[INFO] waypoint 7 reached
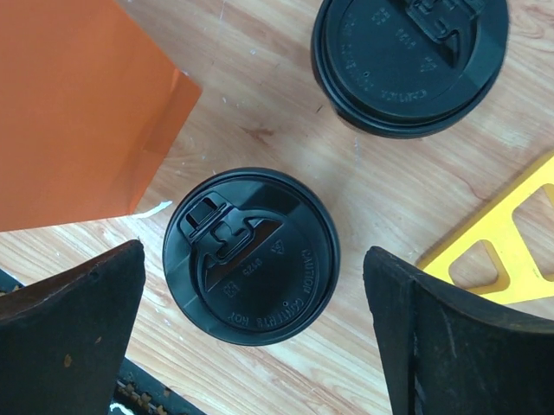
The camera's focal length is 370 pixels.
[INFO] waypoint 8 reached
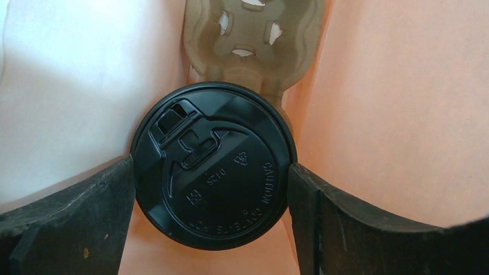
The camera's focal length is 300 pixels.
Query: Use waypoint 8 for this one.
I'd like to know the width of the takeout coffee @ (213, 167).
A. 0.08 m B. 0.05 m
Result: A
